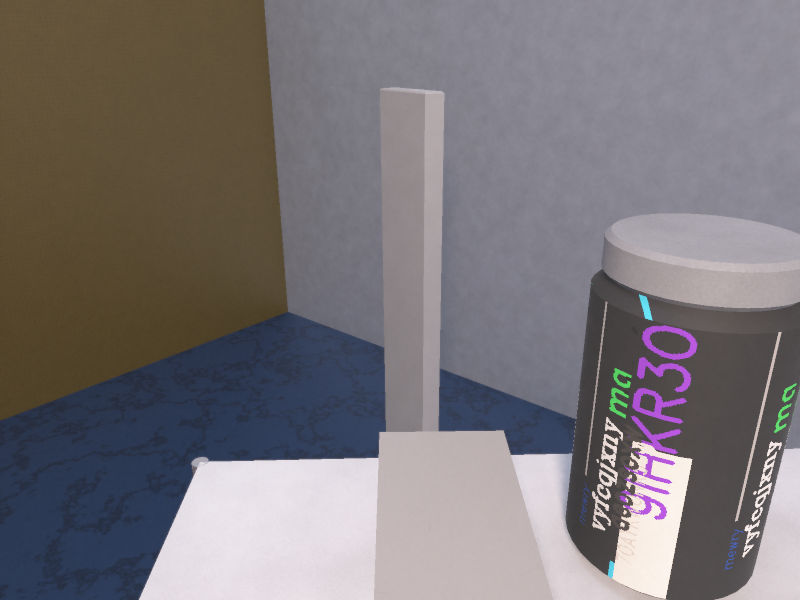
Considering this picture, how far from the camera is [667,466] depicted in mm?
207

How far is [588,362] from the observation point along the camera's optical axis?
0.744 ft

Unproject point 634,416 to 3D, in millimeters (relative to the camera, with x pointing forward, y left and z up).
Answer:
(208, -77, -38)

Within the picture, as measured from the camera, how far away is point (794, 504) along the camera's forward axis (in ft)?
0.916

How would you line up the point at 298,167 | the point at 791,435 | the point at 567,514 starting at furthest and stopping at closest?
the point at 298,167 > the point at 791,435 > the point at 567,514

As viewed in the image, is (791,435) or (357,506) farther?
(791,435)

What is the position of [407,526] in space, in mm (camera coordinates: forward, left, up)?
(196, -2, -70)

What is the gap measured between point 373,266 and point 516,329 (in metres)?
0.936

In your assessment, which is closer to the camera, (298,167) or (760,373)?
(760,373)

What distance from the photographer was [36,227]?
2.897 meters

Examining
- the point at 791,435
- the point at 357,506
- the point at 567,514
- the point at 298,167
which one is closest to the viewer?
the point at 567,514

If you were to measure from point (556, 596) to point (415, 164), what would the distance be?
1256 millimetres

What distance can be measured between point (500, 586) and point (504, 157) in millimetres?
2762

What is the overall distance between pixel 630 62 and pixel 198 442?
2.349m

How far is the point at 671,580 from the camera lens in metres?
0.221

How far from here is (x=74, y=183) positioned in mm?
2979

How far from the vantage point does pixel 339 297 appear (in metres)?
3.816

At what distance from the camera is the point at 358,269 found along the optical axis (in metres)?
3.636

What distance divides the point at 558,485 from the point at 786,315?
0.452 ft

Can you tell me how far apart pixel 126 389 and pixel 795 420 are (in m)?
2.995

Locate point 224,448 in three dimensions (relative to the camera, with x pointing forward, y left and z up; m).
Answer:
(2.751, 0.762, -0.645)

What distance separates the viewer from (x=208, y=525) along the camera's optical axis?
26.9 centimetres

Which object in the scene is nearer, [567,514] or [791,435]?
[567,514]
